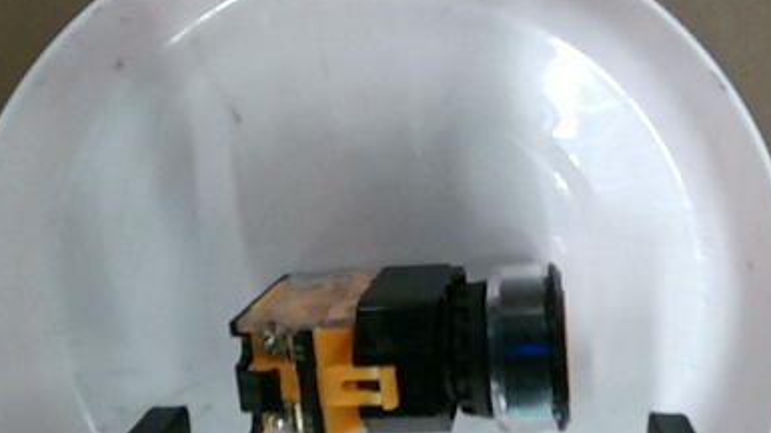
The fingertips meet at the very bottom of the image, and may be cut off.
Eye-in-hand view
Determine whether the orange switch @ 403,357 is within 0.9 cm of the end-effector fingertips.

no

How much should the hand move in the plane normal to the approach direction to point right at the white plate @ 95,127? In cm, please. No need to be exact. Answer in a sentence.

The gripper should go 8 cm to the left and 6 cm up.

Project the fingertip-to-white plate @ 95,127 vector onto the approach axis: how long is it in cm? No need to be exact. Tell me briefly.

2 cm.

